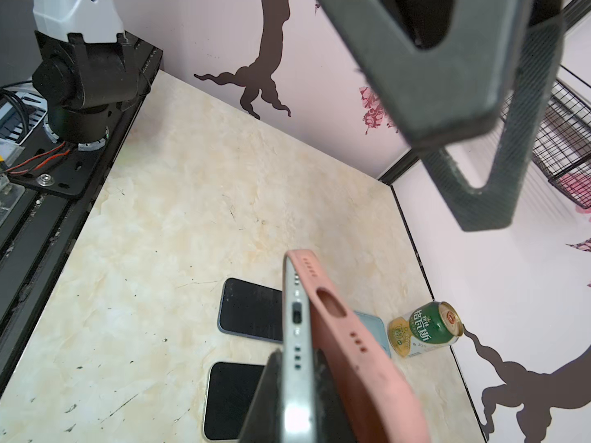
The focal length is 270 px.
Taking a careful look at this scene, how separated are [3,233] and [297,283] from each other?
35.9cm

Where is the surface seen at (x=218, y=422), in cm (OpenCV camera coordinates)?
(-8.2, 20.1, 30.4)

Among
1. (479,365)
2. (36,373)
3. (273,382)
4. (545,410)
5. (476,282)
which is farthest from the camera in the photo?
(476,282)

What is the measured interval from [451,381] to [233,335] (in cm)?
46.2

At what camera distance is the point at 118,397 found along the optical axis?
10.79 inches

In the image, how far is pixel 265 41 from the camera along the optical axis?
1.969 ft

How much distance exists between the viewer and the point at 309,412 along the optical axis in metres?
0.066

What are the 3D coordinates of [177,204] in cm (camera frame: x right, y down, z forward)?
(-18.0, -2.6, 41.8)

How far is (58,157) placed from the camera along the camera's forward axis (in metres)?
0.341

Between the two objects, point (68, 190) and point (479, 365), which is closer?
point (68, 190)

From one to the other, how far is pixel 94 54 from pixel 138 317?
0.885 ft

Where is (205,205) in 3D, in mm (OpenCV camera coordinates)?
(-146, -25, 446)

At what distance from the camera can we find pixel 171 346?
32.0cm

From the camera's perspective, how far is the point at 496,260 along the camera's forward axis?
2.038 feet

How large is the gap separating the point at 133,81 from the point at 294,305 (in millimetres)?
357

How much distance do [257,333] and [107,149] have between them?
327mm

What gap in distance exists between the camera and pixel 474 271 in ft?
2.139

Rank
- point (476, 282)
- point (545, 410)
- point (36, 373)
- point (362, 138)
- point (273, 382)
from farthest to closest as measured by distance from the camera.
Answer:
point (362, 138) > point (476, 282) > point (545, 410) > point (36, 373) > point (273, 382)

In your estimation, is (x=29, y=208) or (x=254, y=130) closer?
(x=29, y=208)

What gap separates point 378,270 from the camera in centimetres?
61.5

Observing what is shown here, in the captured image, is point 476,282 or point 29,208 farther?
point 476,282

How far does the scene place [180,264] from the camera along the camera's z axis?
373 millimetres

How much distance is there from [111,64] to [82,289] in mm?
233
